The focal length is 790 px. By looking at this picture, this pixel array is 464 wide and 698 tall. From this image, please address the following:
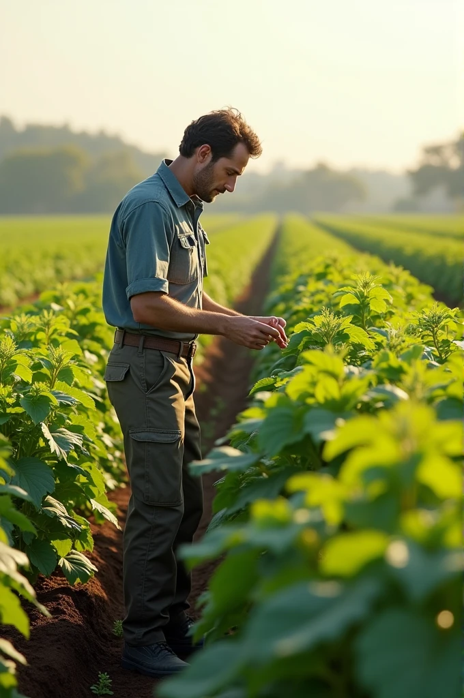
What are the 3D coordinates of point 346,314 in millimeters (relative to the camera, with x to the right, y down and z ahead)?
(661, -199, 4582)

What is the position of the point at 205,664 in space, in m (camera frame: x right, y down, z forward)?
(-0.05, 0.61, 1.54)

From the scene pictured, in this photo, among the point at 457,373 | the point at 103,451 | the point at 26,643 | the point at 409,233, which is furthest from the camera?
the point at 409,233

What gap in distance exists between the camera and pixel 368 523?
4.76ft

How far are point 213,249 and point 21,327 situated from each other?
17.8 m

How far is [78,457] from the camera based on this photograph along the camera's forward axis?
4086mm

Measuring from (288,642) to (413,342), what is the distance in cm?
233

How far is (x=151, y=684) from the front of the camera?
12.1 feet

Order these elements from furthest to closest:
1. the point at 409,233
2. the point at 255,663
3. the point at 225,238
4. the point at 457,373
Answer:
the point at 409,233 > the point at 225,238 > the point at 457,373 > the point at 255,663

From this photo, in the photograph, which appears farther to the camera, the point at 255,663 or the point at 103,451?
the point at 103,451

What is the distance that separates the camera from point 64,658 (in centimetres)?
351

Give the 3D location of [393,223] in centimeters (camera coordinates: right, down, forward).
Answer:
(1239, -966, 6081)

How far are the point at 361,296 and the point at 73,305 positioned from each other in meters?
2.87

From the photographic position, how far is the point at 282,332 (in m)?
3.67

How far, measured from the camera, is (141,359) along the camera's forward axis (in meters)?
3.75

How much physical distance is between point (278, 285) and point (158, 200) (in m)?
9.08

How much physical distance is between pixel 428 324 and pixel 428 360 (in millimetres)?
736

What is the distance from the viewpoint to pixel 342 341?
3611 mm

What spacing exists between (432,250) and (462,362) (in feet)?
62.3

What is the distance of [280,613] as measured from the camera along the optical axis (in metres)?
1.35

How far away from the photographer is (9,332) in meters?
4.91

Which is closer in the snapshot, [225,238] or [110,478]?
[110,478]

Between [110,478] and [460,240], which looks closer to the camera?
[110,478]
